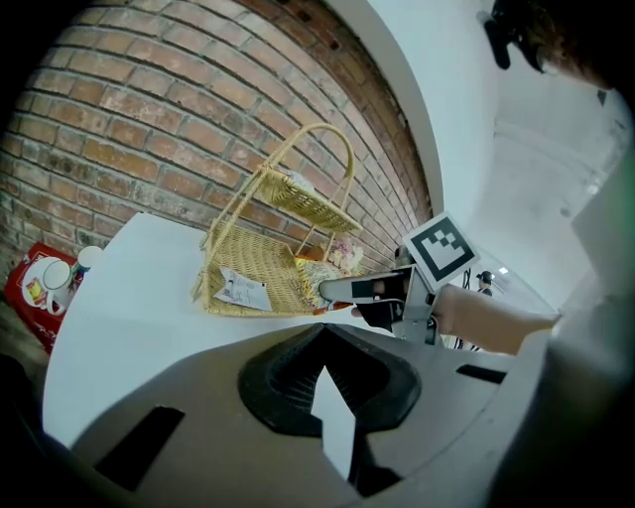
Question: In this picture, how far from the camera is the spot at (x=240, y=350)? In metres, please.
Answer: That's 0.064 metres.

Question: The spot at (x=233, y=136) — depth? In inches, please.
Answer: Somewhere near 10.3 inches.

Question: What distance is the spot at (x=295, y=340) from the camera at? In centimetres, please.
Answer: Approximately 7.9 centimetres.

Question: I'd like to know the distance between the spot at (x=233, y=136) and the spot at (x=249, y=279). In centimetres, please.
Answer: Just about 32.1 centimetres.

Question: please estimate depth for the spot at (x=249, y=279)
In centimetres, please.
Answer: It's about 27.2 centimetres away.

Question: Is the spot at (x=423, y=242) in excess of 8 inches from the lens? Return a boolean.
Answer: false

